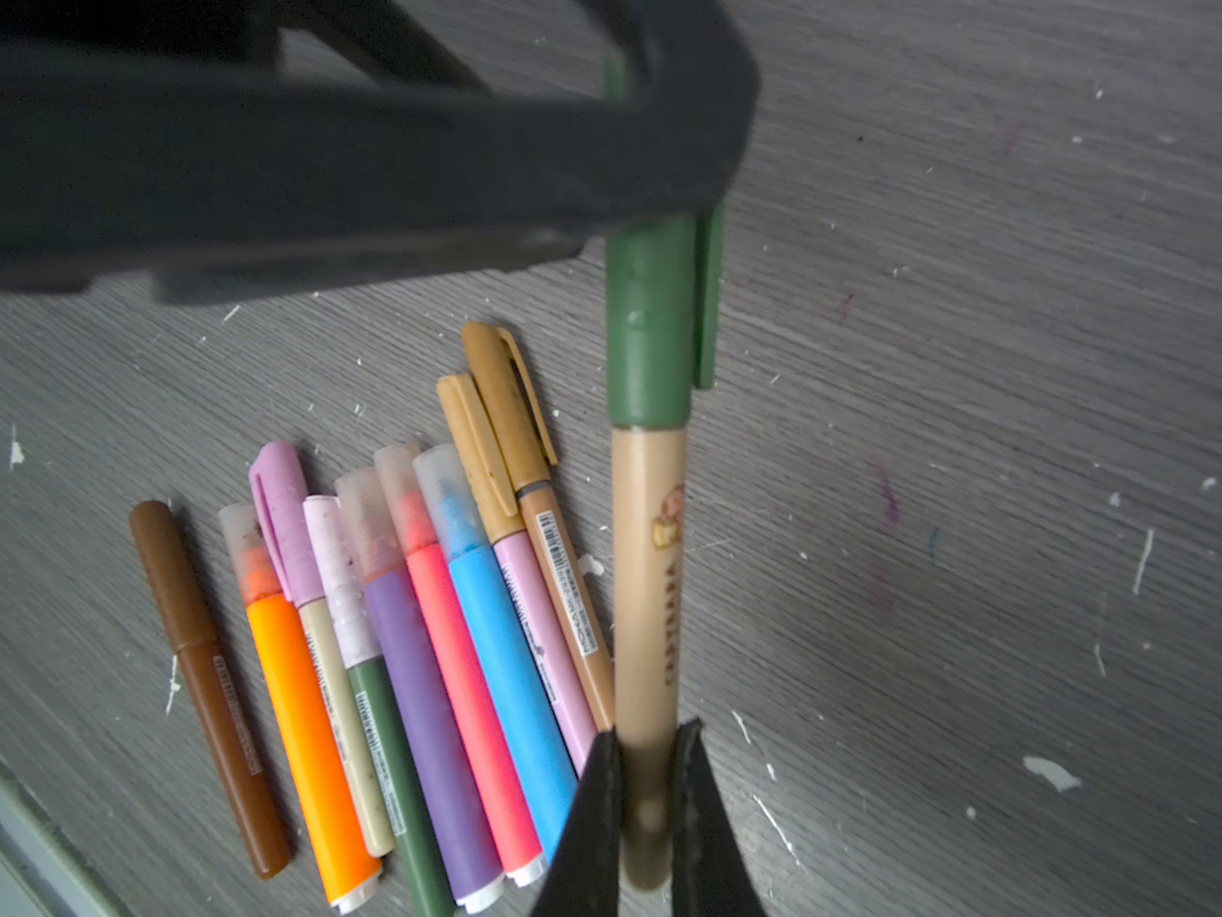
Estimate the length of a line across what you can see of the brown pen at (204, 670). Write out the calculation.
True size ≈ 13.8 cm
Edge pixels: (145, 502), (276, 873)
Size in pixels = √((276 − 145)² + (873 − 502)²) = 393 px
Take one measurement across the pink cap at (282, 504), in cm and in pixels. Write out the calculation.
True size ≈ 5.7 cm
Edge pixels: (266, 445), (309, 601)
Size in pixels = √((309 − 266)² + (601 − 445)²) = 162 px
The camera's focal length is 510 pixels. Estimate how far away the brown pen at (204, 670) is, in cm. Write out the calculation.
Depth = focal length × true size / size in pixels = 510 × 13.8 / 393 = 17.9 cm
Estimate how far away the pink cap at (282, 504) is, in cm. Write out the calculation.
Depth = focal length × true size / size in pixels = 510 × 5.7 / 162 = 17.9 cm
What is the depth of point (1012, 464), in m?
0.144
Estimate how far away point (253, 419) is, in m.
0.207
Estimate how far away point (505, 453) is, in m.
0.168
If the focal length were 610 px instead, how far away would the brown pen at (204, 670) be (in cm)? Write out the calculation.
Depth = focal length × true size / size in pixels = 610 × 13.8 / 393 = 21.4 cm
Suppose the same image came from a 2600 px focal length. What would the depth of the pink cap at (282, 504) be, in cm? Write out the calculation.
Depth = focal length × true size / size in pixels = 2600 × 5.7 / 162 = 91.5 cm
